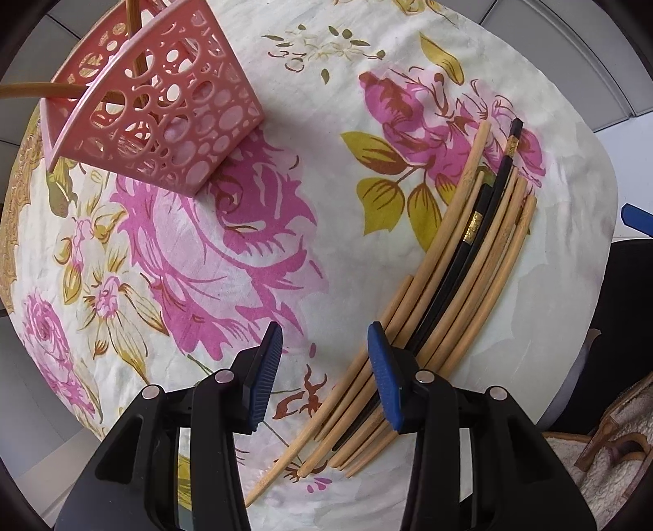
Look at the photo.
Checking: how far is the pink perforated holder @ (x=163, y=106) from my camera right now? Answer in centimeters. Tell me briefly.
About 6.6 cm.
Checking: how far is the floral cloth @ (x=228, y=254) from my camera right now? Answer in centimeters. Tell me briefly.
About 13.6 cm.
Checking: how far is the spot at pixel (x=357, y=278) from my camera right now? Answer in centimeters. Tell me briefly.
About 13.5 cm.
Checking: how far is the spot at pixel (x=510, y=222) from my camera right now? Answer in centimeters. Tell me briefly.
About 12.5 cm.
Checking: how far is the spot at pixel (x=218, y=112) from my camera right now? Answer in centimeters. Tell me briefly.
About 9.6 cm.
Checking: how far is the spot at pixel (x=187, y=412) from my camera right now? Answer in centimeters. Tell me briefly.
About 6.0 cm.
